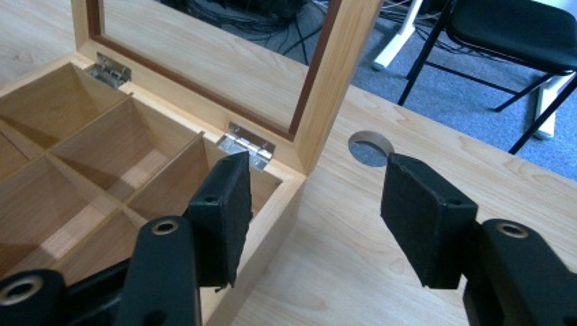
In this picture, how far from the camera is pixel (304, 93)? 175 millimeters
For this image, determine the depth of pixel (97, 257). 170 millimeters
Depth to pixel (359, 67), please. 1419 millimeters
